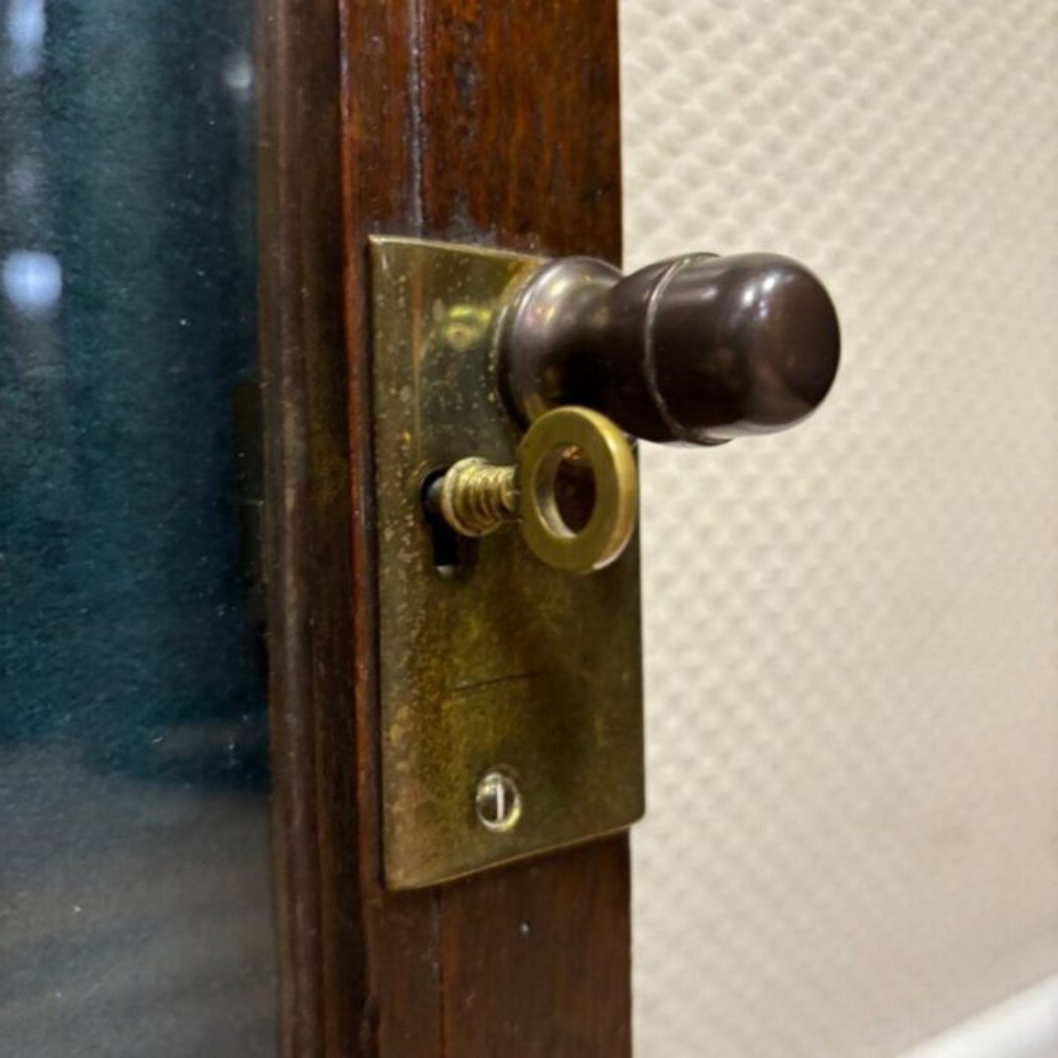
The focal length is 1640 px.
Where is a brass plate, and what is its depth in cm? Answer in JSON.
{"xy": [485, 615], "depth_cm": 26.4}
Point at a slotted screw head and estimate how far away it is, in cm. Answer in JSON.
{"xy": [498, 801], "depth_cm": 26.7}
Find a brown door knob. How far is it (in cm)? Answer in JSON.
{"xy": [674, 345], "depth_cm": 24.4}
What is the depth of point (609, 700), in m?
0.282
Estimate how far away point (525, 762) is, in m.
0.270
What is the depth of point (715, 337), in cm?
23.8
